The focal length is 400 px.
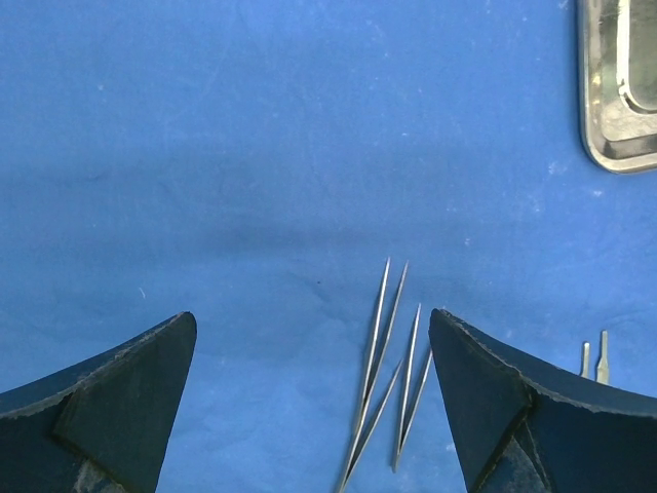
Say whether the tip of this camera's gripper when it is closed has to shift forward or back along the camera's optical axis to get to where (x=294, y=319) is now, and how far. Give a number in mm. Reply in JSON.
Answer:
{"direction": "forward", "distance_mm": 106}

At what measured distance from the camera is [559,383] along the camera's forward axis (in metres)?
0.079

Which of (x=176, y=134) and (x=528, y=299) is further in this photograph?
(x=528, y=299)

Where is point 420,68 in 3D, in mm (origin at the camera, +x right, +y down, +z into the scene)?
(51, -108, 237)

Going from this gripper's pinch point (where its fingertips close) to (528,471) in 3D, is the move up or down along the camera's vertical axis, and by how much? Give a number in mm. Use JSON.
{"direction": "down", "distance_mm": 19}

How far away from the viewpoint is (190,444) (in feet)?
0.876

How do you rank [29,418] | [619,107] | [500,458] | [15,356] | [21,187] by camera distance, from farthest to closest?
[619,107] > [15,356] > [21,187] > [500,458] > [29,418]

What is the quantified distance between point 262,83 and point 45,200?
0.135 metres

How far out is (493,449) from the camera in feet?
0.306

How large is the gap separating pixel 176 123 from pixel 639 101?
0.969ft

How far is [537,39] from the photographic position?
9.65 inches

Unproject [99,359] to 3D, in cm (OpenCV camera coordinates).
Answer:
(-5.8, 2.7, 9.7)

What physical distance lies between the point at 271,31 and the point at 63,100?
11.7 cm

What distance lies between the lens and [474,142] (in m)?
0.251

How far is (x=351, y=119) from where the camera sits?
0.236 m

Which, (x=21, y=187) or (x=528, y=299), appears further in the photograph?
(x=528, y=299)

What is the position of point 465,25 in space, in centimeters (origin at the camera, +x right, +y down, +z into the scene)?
(7.8, -13.4, 23.7)

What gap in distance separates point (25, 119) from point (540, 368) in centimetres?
25.9

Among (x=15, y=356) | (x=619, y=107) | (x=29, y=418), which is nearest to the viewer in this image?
(x=29, y=418)

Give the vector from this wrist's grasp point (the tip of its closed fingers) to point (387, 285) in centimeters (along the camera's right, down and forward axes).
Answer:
(4.2, -0.2, 11.0)

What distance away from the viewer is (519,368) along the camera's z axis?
0.292ft

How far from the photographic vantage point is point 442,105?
0.800 feet

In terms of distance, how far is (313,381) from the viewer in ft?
0.883

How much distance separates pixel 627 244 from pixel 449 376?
23.7 centimetres

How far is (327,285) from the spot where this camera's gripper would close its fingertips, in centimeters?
10.4

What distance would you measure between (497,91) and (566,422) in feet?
0.760

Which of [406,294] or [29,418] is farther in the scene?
[406,294]
